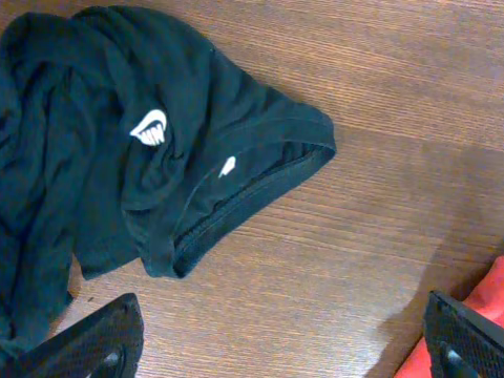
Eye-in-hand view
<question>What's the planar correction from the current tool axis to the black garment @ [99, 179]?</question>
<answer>Left: 146 mm; down: 37 mm.</answer>
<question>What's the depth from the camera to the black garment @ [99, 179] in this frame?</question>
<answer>~266 mm.</answer>
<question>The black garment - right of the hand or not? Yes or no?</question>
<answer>No.</answer>
